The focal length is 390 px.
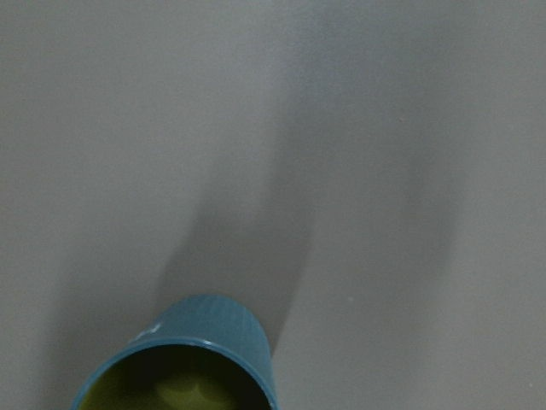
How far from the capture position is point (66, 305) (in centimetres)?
23.9

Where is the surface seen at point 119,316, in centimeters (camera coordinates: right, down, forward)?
(-9.4, 6.9, 24.0)

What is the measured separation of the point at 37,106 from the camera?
241 millimetres

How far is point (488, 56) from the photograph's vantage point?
258 mm

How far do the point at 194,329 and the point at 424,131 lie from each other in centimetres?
18.6

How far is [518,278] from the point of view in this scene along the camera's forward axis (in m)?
0.255

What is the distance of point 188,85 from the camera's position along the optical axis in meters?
0.247

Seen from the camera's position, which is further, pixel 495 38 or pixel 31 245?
pixel 495 38

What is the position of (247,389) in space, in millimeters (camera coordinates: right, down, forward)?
(-16, 114, 242)

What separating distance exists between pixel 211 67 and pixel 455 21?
16.2 cm

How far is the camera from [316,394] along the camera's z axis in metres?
0.245

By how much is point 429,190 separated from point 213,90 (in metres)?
0.151

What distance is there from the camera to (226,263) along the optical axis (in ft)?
0.803

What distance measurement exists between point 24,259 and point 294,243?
0.165 m

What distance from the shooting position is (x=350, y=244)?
249mm

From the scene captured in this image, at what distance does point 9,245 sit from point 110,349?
0.088m

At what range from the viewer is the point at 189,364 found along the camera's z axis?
242mm

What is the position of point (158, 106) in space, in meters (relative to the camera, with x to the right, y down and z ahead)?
(-0.072, -0.061, 0.245)

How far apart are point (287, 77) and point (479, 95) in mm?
126
